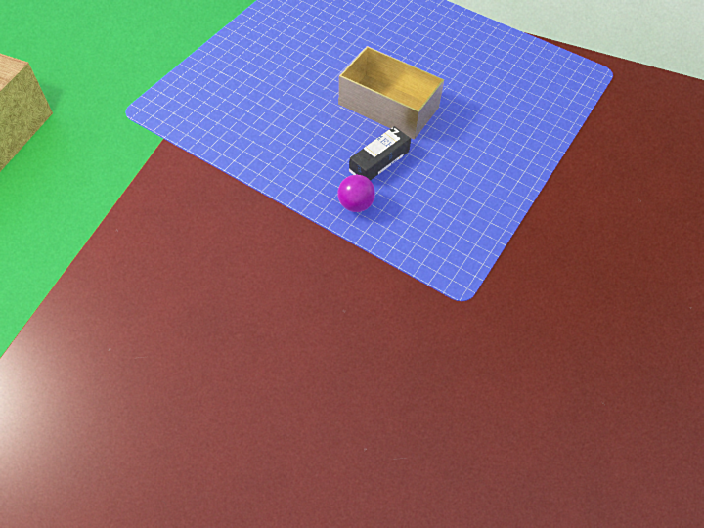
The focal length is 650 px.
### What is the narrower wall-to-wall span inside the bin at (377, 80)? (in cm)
Approximately 5.9 cm.

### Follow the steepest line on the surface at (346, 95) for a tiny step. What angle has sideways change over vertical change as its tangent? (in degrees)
Approximately 0°.

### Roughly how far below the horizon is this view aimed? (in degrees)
Approximately 57°.

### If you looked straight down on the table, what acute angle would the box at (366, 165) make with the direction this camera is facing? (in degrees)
Approximately 43°.

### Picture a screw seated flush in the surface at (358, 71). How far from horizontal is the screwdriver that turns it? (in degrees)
Approximately 0°.

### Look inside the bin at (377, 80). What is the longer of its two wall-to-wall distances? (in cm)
Approximately 10.1 cm.

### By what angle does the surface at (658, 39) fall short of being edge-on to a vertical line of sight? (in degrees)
Approximately 0°.

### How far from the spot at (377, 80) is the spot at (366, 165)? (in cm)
Approximately 16.2 cm.

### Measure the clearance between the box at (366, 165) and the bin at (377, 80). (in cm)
Approximately 1.4 cm.

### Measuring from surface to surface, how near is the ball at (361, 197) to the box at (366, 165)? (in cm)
Approximately 1.1 cm.

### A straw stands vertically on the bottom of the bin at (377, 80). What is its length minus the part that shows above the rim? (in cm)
Approximately 4.2 cm.

